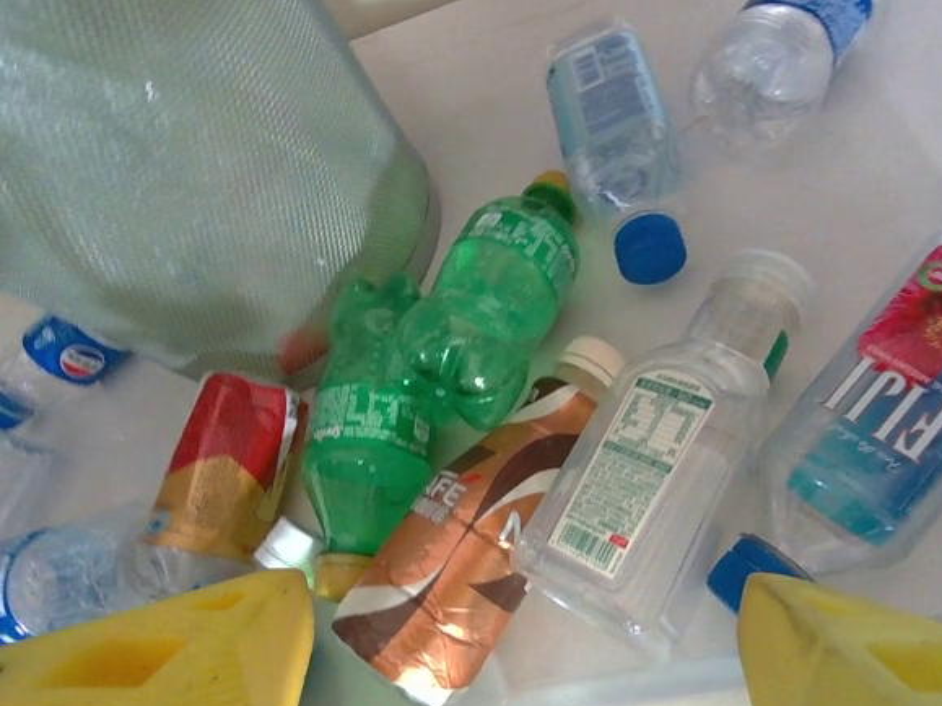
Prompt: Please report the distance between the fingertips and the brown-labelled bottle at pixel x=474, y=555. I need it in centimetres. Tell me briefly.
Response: Something like 14.6 cm.

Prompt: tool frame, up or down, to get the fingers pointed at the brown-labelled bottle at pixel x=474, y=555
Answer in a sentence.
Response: Shift down.

